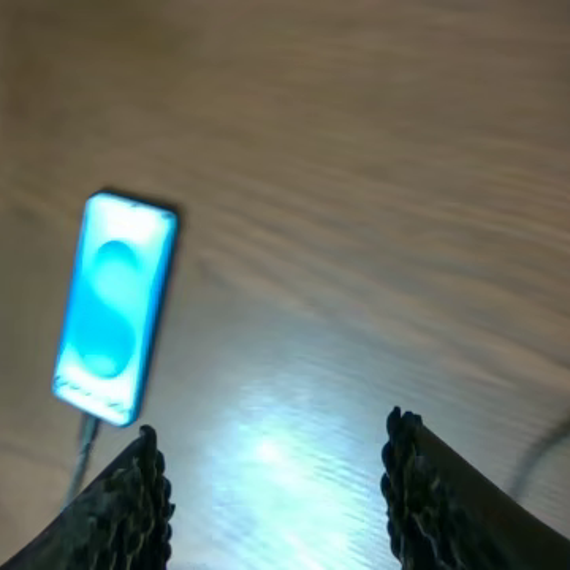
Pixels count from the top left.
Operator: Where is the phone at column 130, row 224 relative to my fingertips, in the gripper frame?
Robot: left: 9.0 centimeters, down: 3.9 centimeters, forward: 26.7 centimeters
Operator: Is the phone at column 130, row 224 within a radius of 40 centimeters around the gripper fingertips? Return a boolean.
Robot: true
